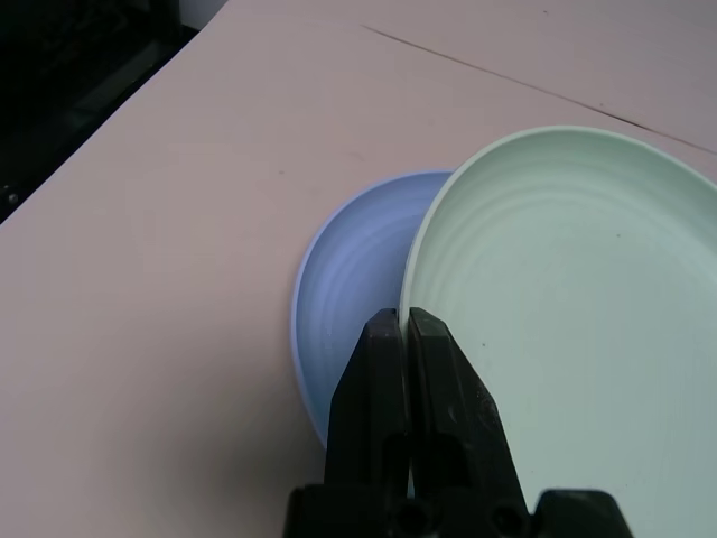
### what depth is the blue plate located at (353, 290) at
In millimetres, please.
Approximately 208 millimetres.

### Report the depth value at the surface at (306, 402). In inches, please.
Roughly 6.7 inches.

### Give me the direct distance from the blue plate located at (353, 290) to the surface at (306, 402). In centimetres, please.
Looks like 5.9 centimetres.

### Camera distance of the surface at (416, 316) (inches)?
4.3 inches or so.

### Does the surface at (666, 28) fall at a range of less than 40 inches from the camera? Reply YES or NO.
YES

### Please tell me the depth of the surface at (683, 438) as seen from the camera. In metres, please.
About 0.145 metres.

